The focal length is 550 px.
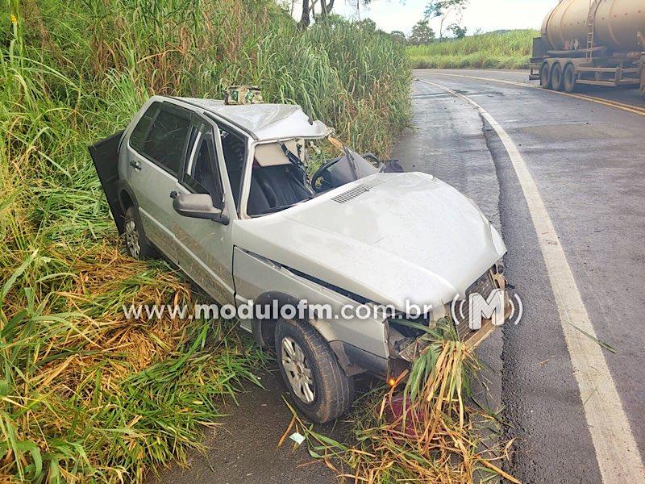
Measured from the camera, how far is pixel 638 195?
661 centimetres

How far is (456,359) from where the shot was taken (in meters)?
2.96

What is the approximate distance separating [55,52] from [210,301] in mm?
4645

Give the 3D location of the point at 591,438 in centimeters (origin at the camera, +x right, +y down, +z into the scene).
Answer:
(146, 107, 297)

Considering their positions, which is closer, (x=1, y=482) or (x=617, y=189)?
(x=1, y=482)

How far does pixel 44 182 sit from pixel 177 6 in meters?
3.39

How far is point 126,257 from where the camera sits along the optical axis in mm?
4961

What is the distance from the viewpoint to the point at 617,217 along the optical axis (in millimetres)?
5965

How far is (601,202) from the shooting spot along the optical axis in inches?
256

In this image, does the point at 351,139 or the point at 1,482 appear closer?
the point at 1,482

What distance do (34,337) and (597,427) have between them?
10.9 ft

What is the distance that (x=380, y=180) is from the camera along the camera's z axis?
4.29 meters

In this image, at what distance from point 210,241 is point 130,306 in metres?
0.91

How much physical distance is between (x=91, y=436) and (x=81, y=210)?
309 centimetres

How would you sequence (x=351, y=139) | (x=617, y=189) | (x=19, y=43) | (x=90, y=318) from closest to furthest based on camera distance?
(x=90, y=318), (x=19, y=43), (x=617, y=189), (x=351, y=139)

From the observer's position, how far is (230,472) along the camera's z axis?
9.66 feet

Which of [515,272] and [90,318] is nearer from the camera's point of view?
[90,318]

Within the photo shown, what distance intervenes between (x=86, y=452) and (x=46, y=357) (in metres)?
0.79

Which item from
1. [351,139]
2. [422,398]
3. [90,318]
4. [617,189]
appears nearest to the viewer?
[422,398]

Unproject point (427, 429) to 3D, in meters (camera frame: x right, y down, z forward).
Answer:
(0.57, 1.01, 2.95)

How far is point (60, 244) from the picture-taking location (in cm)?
457

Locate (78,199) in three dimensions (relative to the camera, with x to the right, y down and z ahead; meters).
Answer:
(-2.49, -0.43, 5.59)

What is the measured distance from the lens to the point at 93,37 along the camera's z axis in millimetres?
7105
